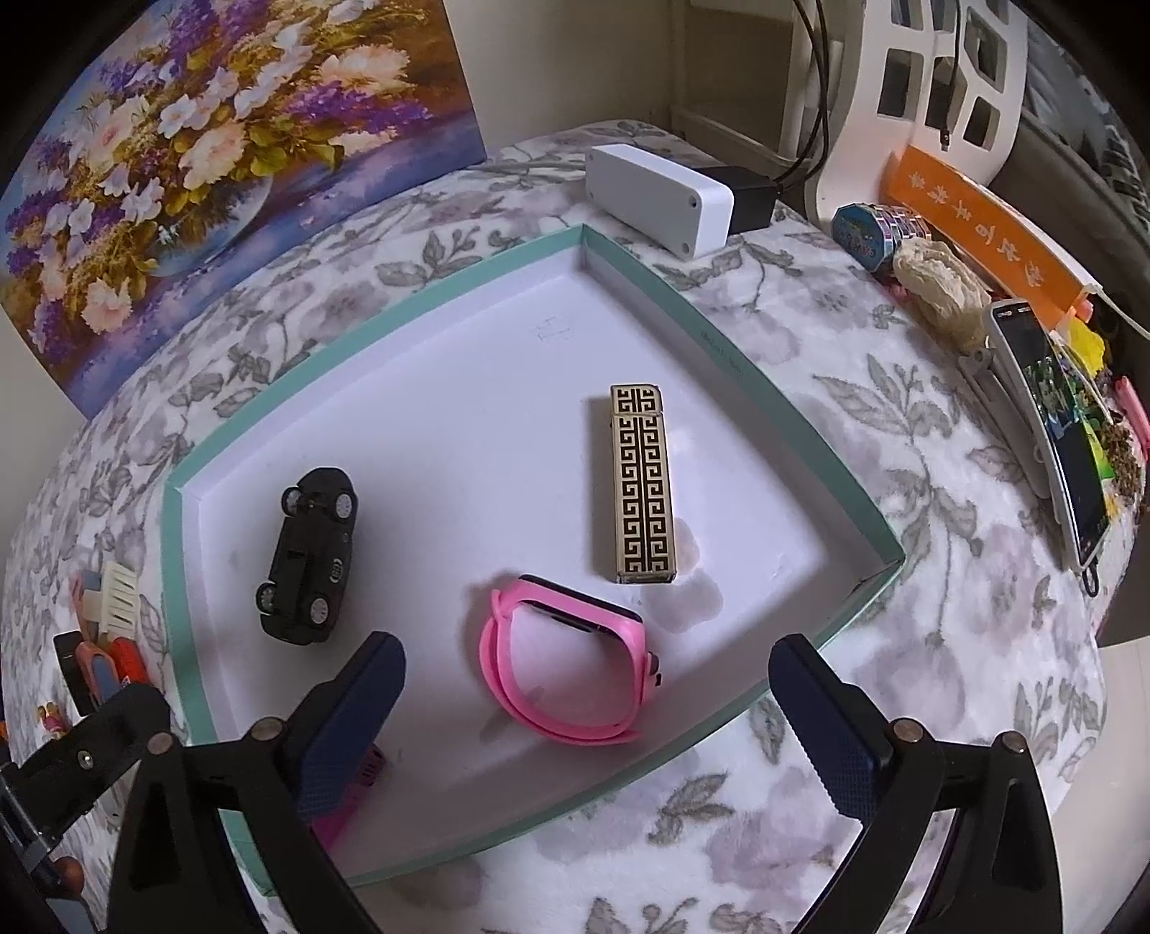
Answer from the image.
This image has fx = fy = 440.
### Compared with panning left, does panning the camera right carry more or less chance of the overturned black toy car blocking the middle of the view? Answer in JSON.
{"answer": "less"}

### From the camera's view, which of the two is not the rightmost: the pink watch or the magenta lighter at (337, 826)? Answer in JSON.
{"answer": "the magenta lighter"}

### Rotate the picture 90 degrees anticlockwise: which edge, top or bottom, is the overturned black toy car now closer to? Answer in JSON.
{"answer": "bottom"}

### If a tool must reach the magenta lighter at (337, 826) from the side facing the gold-and-black patterned lighter at (642, 482), is that right or left, from the camera's view? Answer in JSON.
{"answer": "right"}

